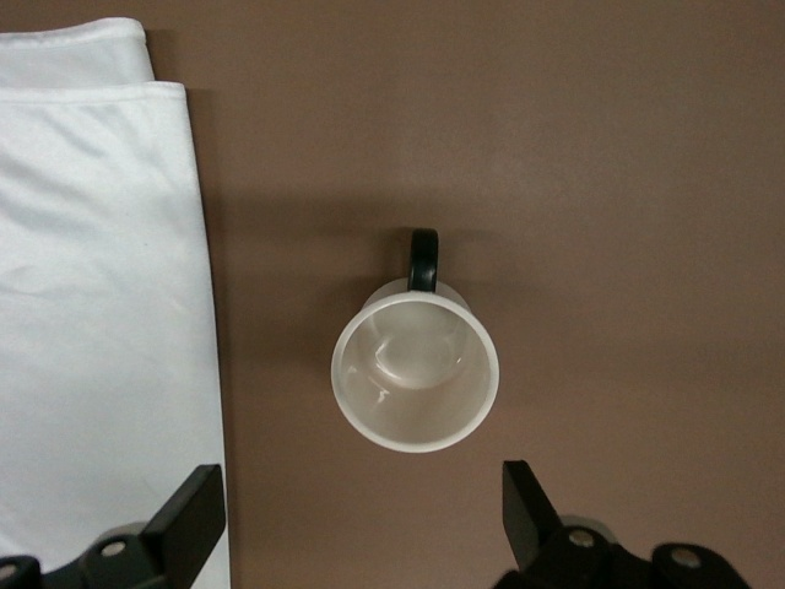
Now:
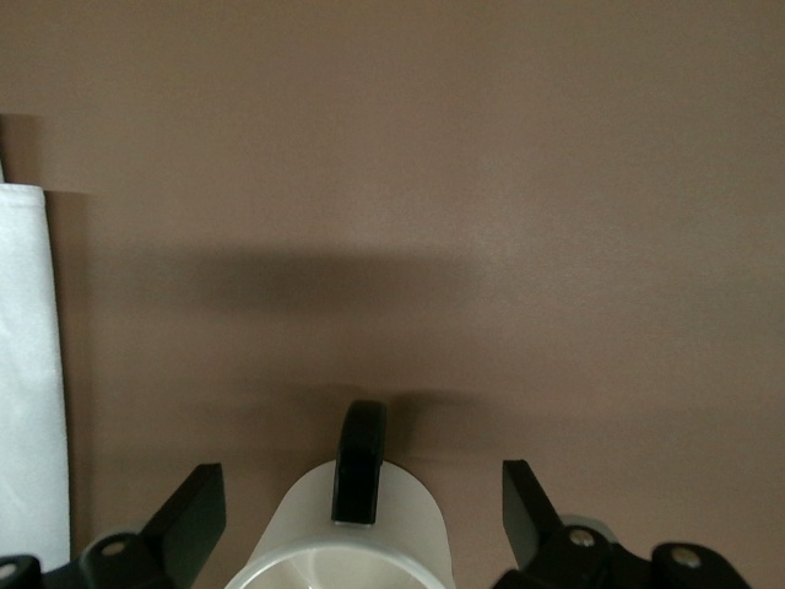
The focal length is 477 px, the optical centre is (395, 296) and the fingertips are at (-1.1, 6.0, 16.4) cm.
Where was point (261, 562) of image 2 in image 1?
[357, 319]
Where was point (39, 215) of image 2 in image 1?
[183, 105]
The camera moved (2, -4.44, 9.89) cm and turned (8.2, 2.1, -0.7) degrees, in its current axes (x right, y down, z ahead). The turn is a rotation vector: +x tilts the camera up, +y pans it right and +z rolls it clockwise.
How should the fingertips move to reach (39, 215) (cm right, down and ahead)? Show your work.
In image 1: (183, 105)
Lens distortion: small
Without the rotation = (183, 105) rotated by (-8.2, -2.1, 0.7) degrees = (174, 175)
Shift in x = 174 − 39 = 135 px
Pixels from centre = 174 − 395 = -221 px
Depth = (focal length × move right − pixels from centre × move ahead) ÷ shift = (477 × 2 − (-221) × 9.89) ÷ 135 = (954 − (-2185.69)) ÷ 135 = 3139.69 ÷ 135 = 23.3 cm
Right of the camera ≈ -17.6 cm
Down from the camera ≈ -4.0 cm
From the fingertips = (right, down, depth) − fingertips = (-17.6, -4.0, 23.3) − (-1.1, 6.0, 16.4) = (-16.5, -10.0, 6.9) cm
Would closing now pinch that exact spot? no
